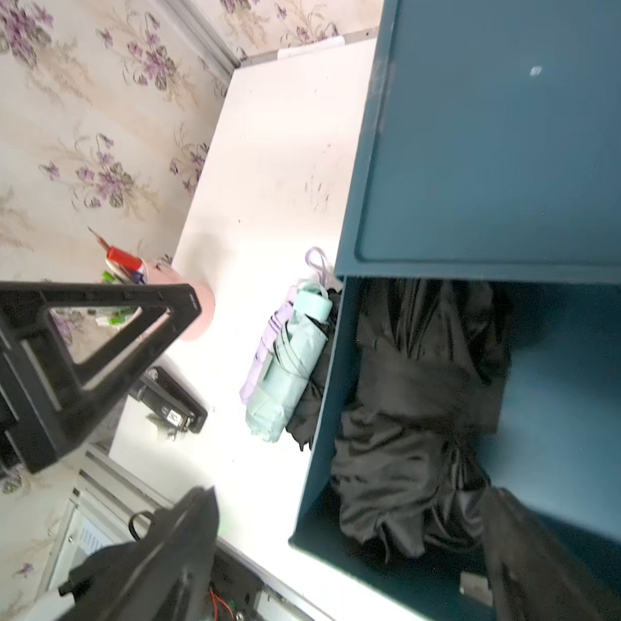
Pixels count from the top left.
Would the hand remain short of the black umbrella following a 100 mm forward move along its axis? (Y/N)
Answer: N.
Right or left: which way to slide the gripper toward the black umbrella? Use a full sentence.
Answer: With the gripper as reference, the black umbrella sits to the right.
